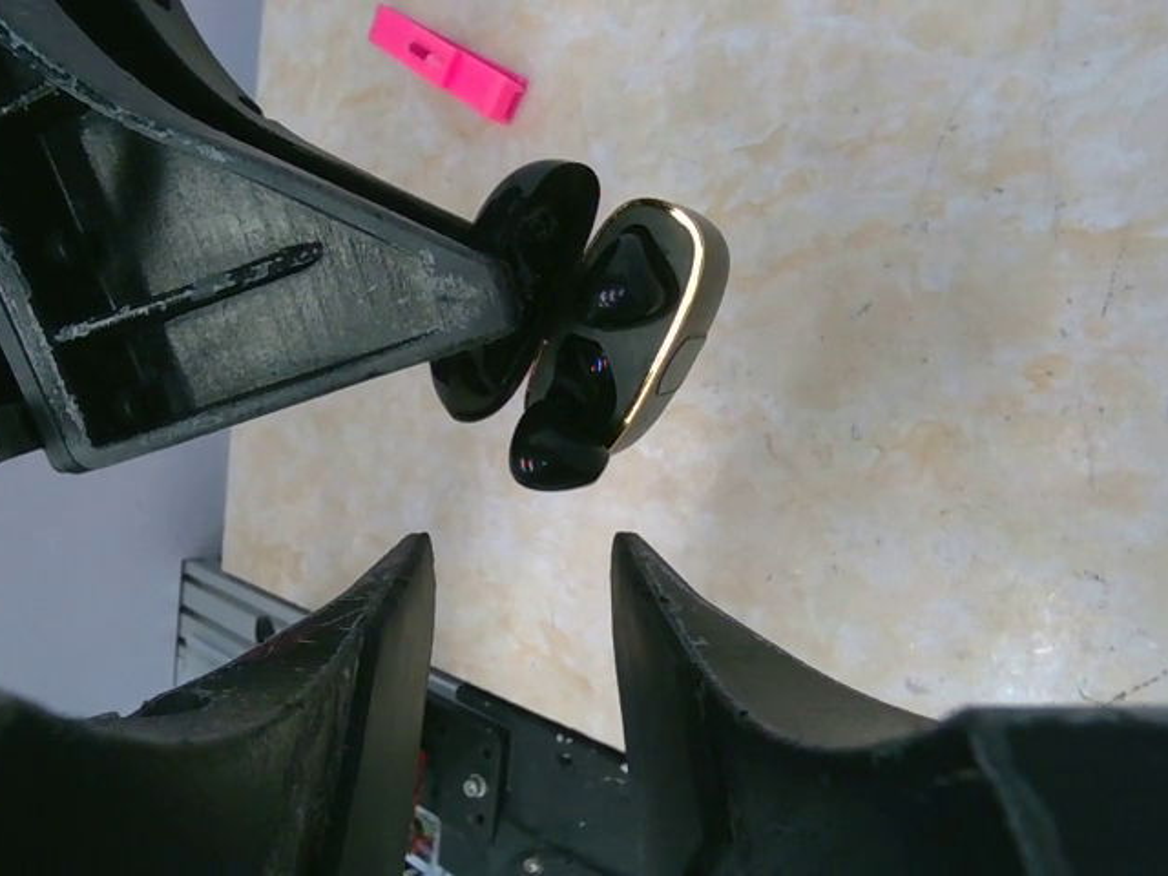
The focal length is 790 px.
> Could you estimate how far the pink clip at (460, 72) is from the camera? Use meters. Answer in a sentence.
The z-distance from the camera to the pink clip at (460, 72) is 0.478 m.
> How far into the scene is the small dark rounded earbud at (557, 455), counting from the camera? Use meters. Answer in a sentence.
In camera coordinates, the small dark rounded earbud at (557, 455) has a depth of 0.144 m.
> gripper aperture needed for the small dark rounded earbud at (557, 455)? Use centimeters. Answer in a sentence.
The true width of the small dark rounded earbud at (557, 455) is 1.6 cm.
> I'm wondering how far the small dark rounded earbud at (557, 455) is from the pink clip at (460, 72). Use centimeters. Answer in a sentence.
The actual distance between the pink clip at (460, 72) and the small dark rounded earbud at (557, 455) is close to 40.8 cm.
